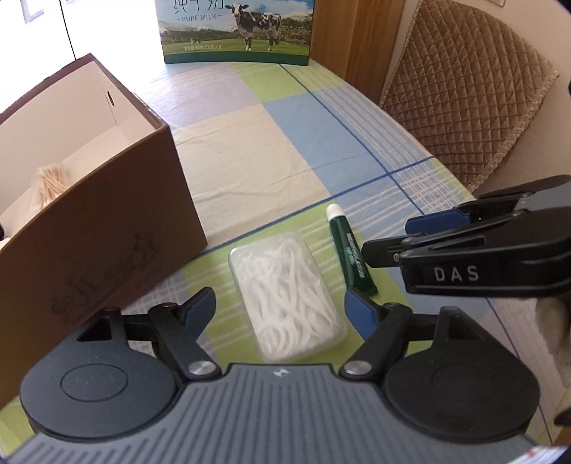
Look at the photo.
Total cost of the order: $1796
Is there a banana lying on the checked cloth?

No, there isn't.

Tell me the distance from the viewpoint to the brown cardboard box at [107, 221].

11.7 cm

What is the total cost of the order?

The total cost of the order is $1796.

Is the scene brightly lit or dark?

The scene is brightly lit, with light coming in at the upper left.

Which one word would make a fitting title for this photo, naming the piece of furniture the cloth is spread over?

Table

